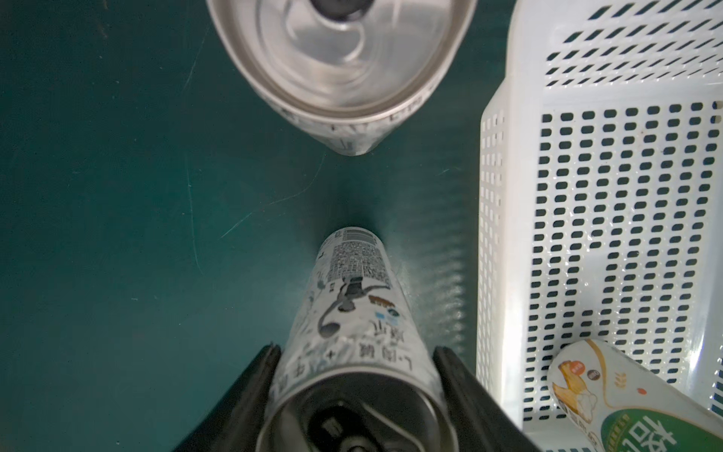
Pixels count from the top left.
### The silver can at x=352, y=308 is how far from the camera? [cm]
roughly 8.3 cm

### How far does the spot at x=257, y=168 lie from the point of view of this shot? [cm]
roughly 19.5 cm

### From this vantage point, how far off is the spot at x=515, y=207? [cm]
roughly 9.8 cm

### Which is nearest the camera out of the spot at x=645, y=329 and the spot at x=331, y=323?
the spot at x=331, y=323

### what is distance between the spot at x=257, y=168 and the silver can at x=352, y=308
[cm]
roughly 14.9 cm

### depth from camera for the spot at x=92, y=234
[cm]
roughly 20.4 cm

